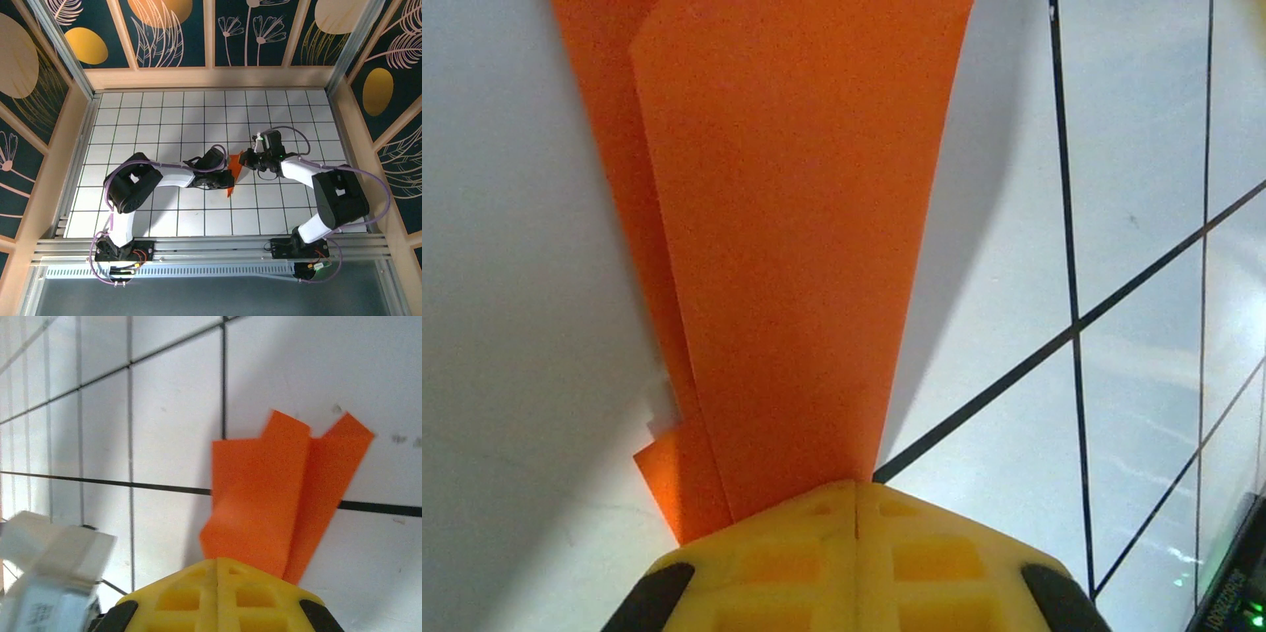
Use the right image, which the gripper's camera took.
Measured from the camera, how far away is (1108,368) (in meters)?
0.16

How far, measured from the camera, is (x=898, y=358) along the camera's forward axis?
99 mm

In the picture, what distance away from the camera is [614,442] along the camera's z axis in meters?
0.07

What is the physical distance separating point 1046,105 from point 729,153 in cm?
8.2

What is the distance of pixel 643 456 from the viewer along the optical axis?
7.0cm

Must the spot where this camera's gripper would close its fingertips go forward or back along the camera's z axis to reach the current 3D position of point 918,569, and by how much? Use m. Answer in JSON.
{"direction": "back", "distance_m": 0.022}

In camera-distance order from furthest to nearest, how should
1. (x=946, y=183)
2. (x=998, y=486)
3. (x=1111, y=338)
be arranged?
(x=1111, y=338), (x=998, y=486), (x=946, y=183)

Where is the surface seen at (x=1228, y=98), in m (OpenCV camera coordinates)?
(0.145, -0.082, 0.193)

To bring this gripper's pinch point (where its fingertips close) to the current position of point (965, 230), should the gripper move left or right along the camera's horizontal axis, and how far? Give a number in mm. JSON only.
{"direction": "right", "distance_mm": 24}

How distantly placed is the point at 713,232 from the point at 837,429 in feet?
0.13

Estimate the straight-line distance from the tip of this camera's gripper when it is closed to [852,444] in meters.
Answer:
0.01

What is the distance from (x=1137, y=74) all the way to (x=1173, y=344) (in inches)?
3.94

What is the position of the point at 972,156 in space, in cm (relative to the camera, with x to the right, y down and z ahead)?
(2.6, -3.3, 10.5)

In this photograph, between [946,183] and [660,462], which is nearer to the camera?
[660,462]

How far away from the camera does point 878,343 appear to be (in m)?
0.10

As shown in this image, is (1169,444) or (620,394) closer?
(620,394)

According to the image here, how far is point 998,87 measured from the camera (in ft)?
0.35

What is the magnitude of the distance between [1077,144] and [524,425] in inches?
5.18

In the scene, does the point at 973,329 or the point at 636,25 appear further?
the point at 973,329

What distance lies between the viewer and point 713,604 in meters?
0.06

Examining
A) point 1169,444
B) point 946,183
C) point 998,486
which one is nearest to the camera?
point 946,183

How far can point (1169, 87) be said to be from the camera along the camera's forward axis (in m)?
0.16

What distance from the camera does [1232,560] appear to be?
0.969 ft

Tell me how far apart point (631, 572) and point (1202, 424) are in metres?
0.25

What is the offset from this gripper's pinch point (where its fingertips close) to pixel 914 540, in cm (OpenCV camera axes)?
(0.9, -0.4, -2.2)

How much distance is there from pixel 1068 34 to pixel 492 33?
11.8cm

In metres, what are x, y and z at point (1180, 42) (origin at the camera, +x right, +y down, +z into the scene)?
(0.106, -0.086, 0.161)
